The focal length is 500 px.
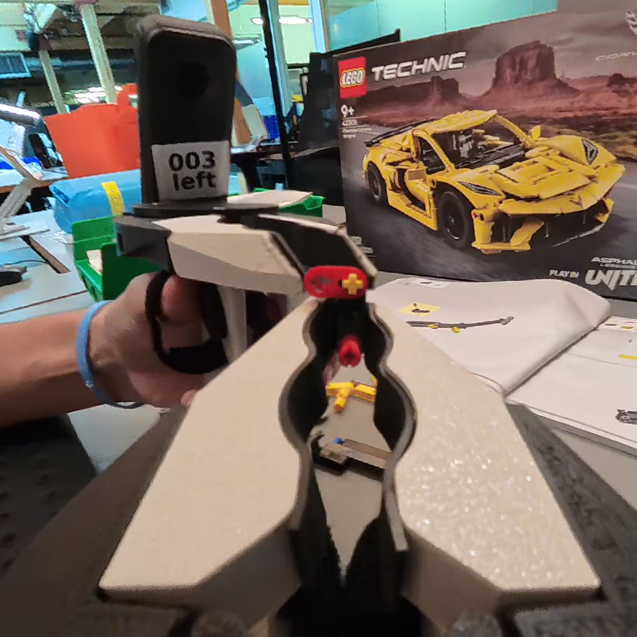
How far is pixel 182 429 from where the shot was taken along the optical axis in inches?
3.56

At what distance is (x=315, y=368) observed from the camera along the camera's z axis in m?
0.106

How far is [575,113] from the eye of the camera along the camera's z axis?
469 mm

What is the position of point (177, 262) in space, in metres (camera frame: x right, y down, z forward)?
(-0.049, -0.019, 0.183)

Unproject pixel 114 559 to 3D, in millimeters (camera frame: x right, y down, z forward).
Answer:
(-27, 33, 67)

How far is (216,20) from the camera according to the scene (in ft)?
17.236

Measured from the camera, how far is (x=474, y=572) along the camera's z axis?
6.1 centimetres

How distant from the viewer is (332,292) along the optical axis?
0.419 feet

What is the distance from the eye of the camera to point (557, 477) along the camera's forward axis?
75mm

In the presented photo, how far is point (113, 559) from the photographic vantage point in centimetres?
6.7

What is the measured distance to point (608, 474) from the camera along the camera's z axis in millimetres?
266
